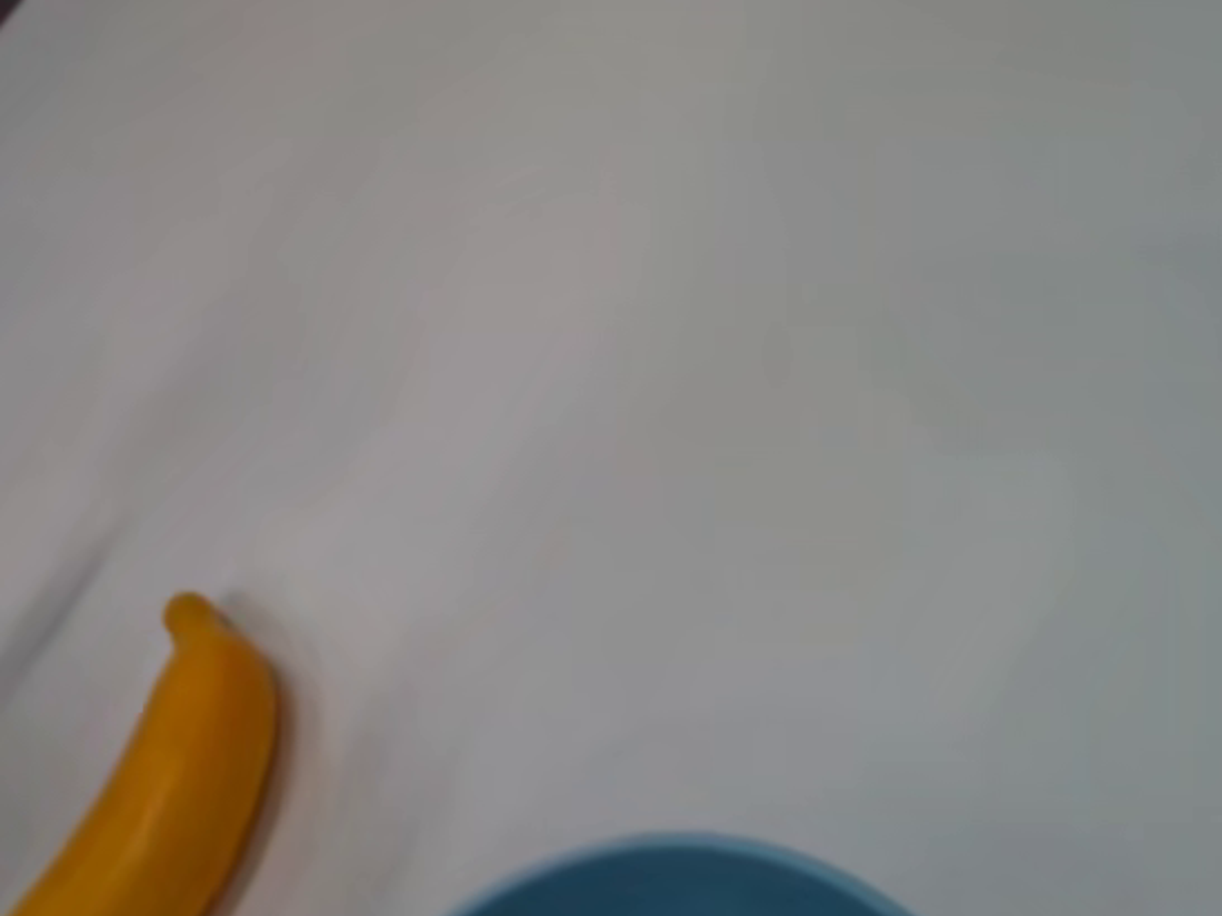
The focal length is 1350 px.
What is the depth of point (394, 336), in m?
0.444
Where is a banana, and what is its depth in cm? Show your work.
Location: (112, 912)
Opposite edges: (83, 822), (218, 892)
Apparent size = √((218 - 83)² + (892 - 822)²) = 152 px
Actual size ≈ 4.0 cm
Distance = focal length · actual size / apparent size = 1350 · 4.0 / 152 = 35.5 cm
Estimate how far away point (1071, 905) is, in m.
0.281
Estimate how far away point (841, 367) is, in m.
0.369
